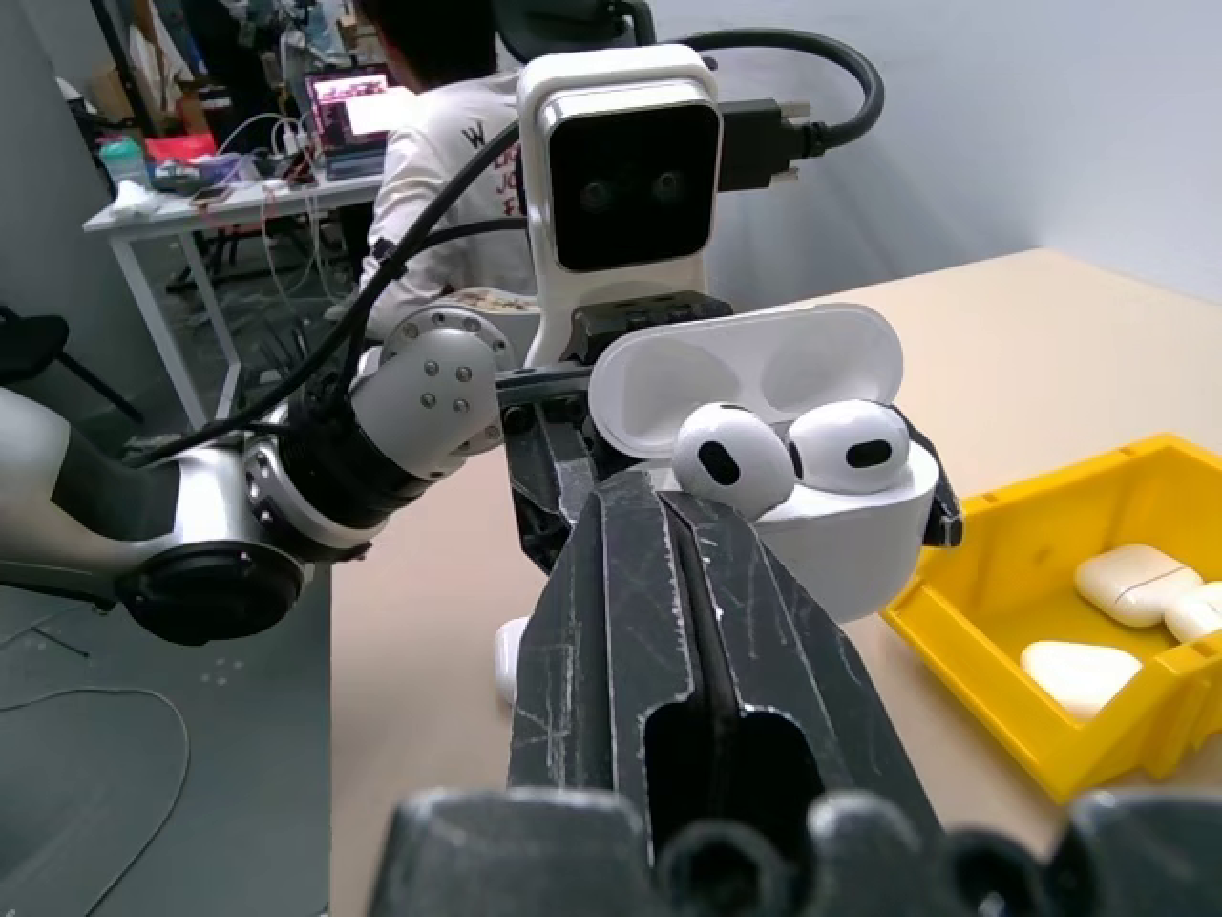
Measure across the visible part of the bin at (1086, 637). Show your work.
True size ~ 12.4 cm
Endpoints: (1033, 477), (1132, 774)
Size in pixels = sqrt((1132 - 1033)**2 + (774 - 477)**2) = 313 px
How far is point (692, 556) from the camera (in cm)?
7.7
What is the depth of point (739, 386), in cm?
12.1
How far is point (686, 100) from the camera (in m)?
0.16
